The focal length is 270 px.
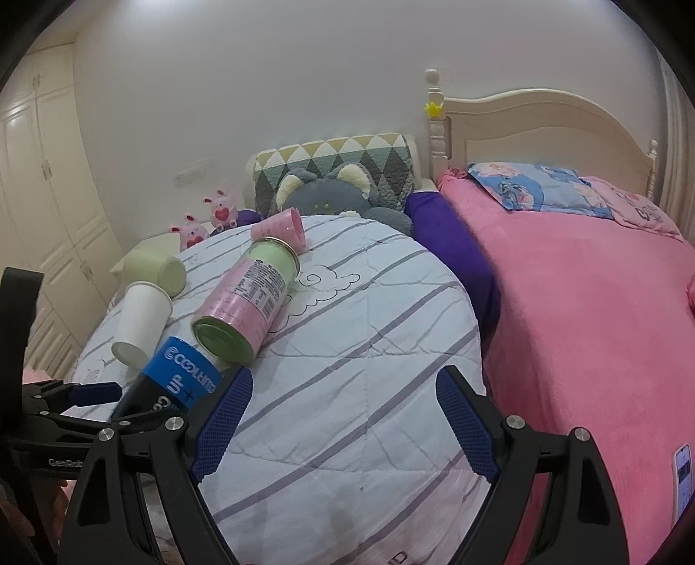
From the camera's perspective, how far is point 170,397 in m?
0.155

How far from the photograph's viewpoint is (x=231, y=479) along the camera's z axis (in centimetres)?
14.7

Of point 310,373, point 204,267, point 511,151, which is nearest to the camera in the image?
point 310,373

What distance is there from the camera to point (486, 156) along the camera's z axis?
3.234 feet

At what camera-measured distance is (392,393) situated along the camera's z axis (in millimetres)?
189

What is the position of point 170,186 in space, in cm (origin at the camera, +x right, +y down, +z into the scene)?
(-101.7, -65.6, 124.1)

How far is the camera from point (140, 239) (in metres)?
1.502

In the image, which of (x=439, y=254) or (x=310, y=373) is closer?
(x=310, y=373)

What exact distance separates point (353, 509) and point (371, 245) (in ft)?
1.049

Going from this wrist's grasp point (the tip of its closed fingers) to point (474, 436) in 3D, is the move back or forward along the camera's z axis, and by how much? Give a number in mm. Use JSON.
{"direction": "back", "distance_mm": 55}

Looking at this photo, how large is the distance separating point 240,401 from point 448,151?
1.260 metres

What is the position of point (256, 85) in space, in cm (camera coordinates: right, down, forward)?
(-39.8, -96.6, 89.2)

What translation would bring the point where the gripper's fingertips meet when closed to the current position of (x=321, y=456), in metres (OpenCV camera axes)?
(-0.016, 0.070, 0.029)

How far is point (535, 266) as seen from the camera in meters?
0.522

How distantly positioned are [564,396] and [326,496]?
0.395 metres

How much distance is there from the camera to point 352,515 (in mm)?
124

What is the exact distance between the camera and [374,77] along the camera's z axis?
2.798ft

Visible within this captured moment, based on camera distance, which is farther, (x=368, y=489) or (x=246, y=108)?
(x=246, y=108)

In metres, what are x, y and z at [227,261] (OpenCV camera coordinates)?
(-0.190, -0.060, 0.410)

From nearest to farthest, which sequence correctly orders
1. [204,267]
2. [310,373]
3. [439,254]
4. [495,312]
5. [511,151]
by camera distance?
[310,373] → [204,267] → [495,312] → [439,254] → [511,151]

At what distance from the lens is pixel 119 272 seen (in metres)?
1.276

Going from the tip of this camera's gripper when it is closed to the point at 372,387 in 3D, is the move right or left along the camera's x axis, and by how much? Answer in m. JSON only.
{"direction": "right", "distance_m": 0.021}

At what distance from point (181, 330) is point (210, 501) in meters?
0.215

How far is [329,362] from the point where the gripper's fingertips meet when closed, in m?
0.097

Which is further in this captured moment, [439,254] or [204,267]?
[439,254]

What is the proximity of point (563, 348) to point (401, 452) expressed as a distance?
1.326ft

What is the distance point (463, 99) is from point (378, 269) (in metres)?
1.073
